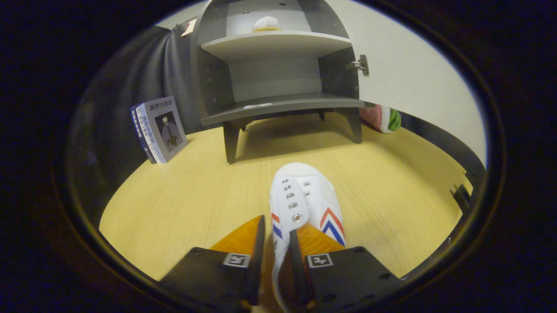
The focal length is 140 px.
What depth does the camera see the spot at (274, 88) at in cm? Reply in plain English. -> The depth is 47.8 cm.
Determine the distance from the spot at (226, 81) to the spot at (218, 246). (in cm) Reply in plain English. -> roughly 48.6 cm
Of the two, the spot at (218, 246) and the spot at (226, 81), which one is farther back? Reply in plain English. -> I'd go with the spot at (226, 81).
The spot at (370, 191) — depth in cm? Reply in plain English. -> Depth: 20.8 cm.
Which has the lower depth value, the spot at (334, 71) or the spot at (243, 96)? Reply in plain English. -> The spot at (334, 71) is closer to the camera.
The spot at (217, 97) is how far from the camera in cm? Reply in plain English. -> The depth is 29.9 cm.
